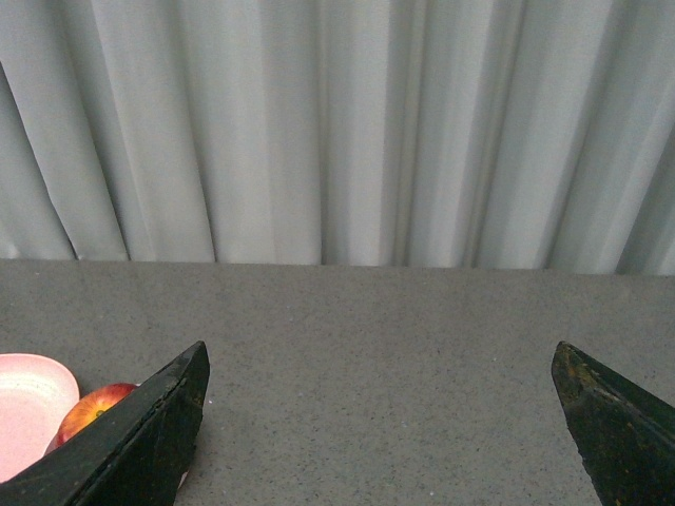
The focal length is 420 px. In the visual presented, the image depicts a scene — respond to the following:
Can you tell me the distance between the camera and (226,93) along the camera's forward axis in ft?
1.790

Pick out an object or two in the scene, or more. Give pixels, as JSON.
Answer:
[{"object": "apple", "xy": [91, 410]}]

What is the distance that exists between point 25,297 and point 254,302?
33.7 cm

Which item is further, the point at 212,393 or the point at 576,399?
the point at 212,393

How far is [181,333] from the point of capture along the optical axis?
533 mm

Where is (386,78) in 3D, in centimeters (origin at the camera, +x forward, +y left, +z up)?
(53.2, -6.2, 22.9)

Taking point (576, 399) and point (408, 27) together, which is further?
point (408, 27)

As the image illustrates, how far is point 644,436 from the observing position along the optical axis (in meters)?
0.072

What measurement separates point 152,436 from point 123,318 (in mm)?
549

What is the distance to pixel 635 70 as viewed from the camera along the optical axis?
21.48 inches

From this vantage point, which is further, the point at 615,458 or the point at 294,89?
the point at 294,89

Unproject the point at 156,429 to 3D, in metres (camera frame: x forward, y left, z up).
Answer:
(0.076, 0.033, -0.031)

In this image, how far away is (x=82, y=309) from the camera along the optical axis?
0.578 m

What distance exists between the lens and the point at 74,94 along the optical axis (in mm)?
547

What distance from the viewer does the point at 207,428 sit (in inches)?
16.33

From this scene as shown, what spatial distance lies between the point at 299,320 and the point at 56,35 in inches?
18.29

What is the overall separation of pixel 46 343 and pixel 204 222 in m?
0.258

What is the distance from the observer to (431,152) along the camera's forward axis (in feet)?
2.031
